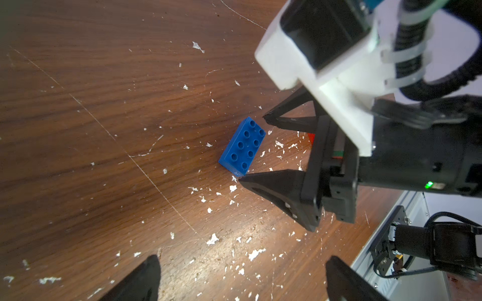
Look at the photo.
To grasp the small blue brick at pixel (236, 159), what opening width is needed? -> 3.4 centimeters
what length is the small blue brick at pixel (236, 159) -> 6.5 centimeters
What's the camera's distance to the small blue brick at pixel (236, 159)? -> 19.3 centimeters
